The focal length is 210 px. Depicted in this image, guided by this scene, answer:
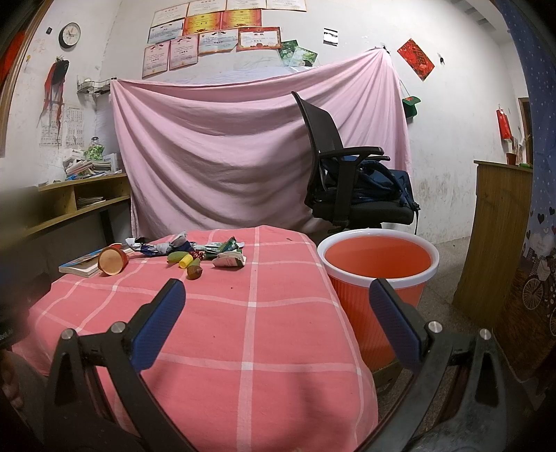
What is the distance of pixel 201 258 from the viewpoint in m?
0.358

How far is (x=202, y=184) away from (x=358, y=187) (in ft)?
2.630

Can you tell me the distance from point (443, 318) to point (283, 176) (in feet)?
3.673

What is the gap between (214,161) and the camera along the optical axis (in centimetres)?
107.6

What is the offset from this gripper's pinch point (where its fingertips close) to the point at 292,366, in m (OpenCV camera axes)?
(0.014, 0.083, 0.017)

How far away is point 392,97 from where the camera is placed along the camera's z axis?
107.0 centimetres

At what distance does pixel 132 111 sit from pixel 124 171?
1.218 feet

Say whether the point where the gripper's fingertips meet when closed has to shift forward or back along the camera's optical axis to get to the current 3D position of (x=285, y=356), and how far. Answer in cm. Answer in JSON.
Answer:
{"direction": "forward", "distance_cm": 2.8}

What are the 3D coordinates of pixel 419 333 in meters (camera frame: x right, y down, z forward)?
(0.053, 0.041, 0.056)

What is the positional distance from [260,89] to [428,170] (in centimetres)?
132.2

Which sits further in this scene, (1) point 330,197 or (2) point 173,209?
(2) point 173,209

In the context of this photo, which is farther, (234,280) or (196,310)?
(234,280)

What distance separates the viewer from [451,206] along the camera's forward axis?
1369 millimetres

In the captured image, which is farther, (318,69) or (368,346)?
(318,69)

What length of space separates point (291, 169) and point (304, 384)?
1.103m

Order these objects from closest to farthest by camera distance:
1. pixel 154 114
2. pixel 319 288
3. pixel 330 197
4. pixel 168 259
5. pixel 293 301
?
pixel 293 301
pixel 319 288
pixel 168 259
pixel 330 197
pixel 154 114

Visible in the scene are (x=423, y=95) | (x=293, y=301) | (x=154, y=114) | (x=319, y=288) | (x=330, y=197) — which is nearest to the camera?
(x=293, y=301)

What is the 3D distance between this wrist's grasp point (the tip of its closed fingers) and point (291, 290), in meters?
0.144

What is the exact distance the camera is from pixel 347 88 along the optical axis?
3.541 feet

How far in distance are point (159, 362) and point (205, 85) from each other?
1248 millimetres

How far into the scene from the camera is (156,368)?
12.9 cm

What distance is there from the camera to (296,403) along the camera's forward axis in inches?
4.31

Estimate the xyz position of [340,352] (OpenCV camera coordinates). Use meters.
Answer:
(0.062, 0.121, 0.163)

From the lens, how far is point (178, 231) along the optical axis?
43.91 inches

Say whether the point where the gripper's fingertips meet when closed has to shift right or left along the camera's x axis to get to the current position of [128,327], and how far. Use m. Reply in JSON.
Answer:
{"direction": "left", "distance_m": 0.056}

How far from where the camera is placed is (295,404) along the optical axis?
0.109 meters

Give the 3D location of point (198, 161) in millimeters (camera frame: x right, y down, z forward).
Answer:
(-404, -322, 1069)
